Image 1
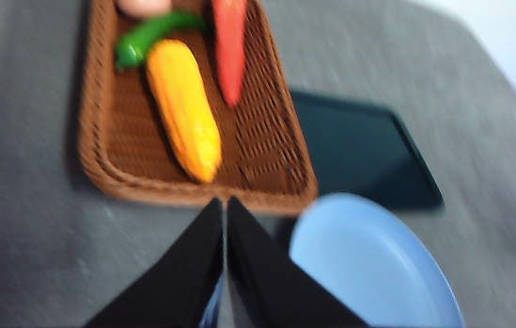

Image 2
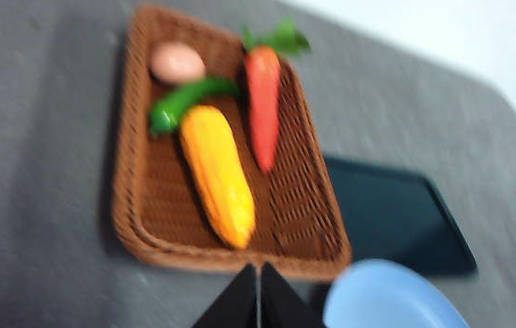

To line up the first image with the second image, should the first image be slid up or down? down
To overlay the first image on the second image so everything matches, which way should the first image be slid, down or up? down
